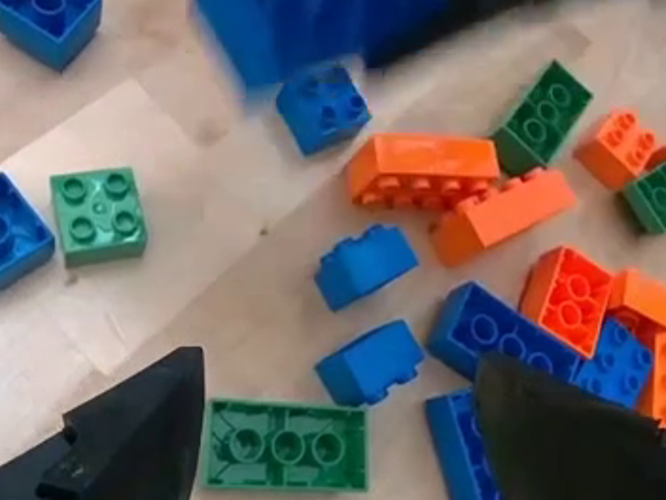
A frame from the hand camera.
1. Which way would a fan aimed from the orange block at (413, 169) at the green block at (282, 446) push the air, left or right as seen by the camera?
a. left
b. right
a
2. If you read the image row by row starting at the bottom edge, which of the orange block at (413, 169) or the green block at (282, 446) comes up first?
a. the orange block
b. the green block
b
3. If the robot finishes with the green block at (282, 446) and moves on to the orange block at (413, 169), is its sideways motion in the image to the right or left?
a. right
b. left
a
